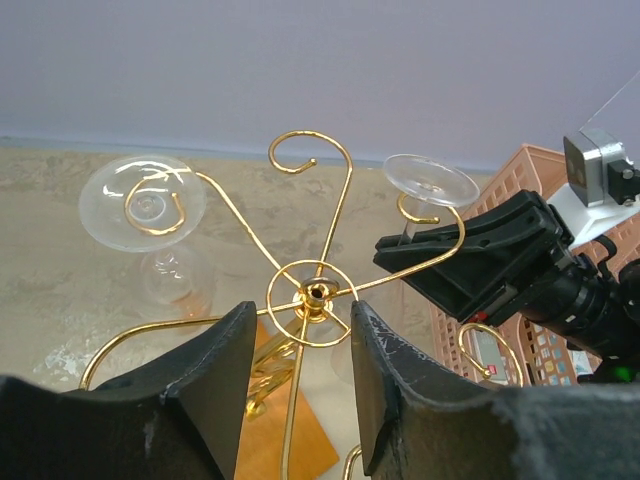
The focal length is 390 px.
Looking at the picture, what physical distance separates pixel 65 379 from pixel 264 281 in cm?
27.2

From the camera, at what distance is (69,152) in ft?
2.027

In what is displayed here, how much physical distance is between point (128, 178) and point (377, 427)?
20.8 cm

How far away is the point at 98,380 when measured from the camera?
45.9 cm

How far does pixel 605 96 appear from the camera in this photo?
763 millimetres

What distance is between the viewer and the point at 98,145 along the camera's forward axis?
64.3 cm

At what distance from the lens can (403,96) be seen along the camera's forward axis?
0.685 m

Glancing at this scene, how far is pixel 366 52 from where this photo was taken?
60.2cm

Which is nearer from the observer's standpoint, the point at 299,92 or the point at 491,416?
the point at 491,416

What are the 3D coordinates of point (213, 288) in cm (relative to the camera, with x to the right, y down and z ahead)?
(-16.0, 6.4, 55.7)

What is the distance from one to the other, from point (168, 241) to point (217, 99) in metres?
0.480

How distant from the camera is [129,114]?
627 mm

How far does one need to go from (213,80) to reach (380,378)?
621mm

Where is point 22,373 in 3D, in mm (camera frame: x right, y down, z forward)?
(-349, 150, 443)

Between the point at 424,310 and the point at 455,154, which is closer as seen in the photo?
the point at 424,310

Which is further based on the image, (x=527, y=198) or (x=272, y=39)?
(x=272, y=39)

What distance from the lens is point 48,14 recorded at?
1.599 feet

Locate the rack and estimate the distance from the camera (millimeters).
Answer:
(315, 292), 227 millimeters
